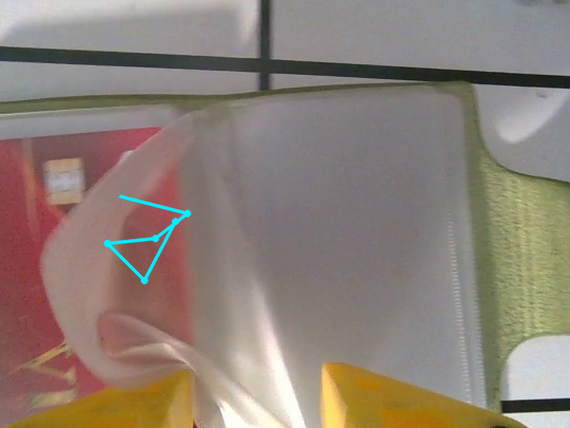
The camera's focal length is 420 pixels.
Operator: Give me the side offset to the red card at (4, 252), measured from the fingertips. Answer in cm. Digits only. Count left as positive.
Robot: +6.3
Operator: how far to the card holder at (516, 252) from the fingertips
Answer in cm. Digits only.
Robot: 9.0
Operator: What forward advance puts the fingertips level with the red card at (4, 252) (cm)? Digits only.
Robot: 2.3
